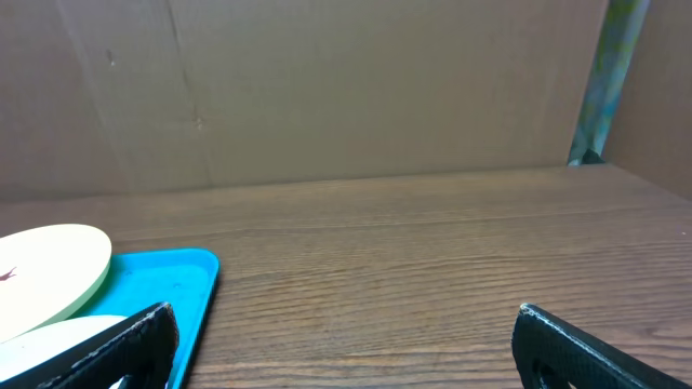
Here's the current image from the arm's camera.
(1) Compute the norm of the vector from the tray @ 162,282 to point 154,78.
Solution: 32.1 centimeters.
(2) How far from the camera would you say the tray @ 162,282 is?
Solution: 39.4 centimeters.
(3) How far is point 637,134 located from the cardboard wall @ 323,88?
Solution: 52.4 centimeters.
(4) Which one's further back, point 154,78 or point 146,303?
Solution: Point 154,78.
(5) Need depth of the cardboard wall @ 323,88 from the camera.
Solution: 55.5 centimeters.
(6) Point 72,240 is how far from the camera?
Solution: 42.3 centimeters.
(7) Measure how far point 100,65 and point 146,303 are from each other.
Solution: 37.8 centimeters.
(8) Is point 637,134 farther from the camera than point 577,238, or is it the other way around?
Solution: Point 637,134.
